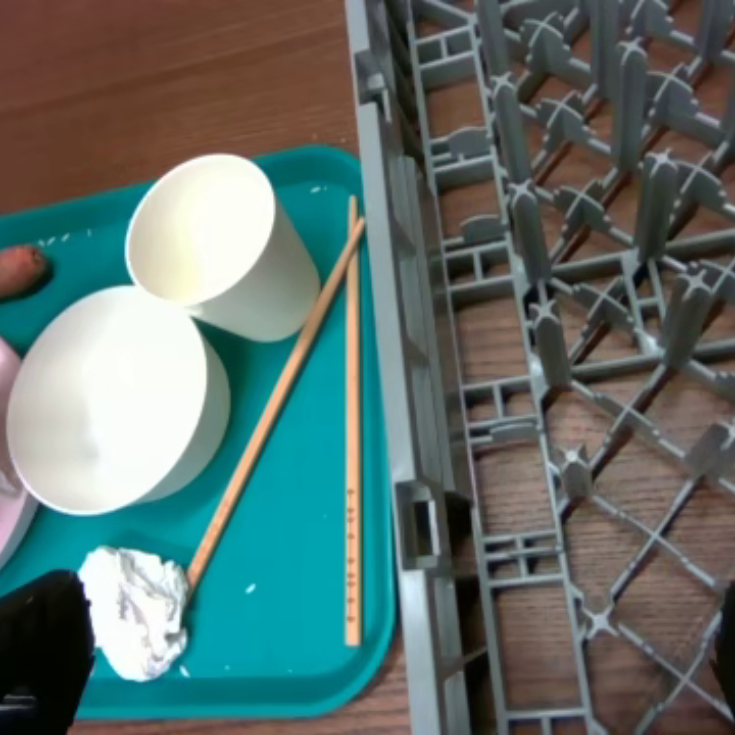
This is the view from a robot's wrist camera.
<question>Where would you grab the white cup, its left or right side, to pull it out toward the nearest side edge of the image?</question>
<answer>left</answer>
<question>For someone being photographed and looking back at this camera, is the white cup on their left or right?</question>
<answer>right</answer>
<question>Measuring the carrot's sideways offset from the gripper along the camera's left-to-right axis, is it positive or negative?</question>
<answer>negative</answer>
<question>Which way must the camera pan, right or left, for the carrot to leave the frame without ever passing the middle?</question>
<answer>right</answer>
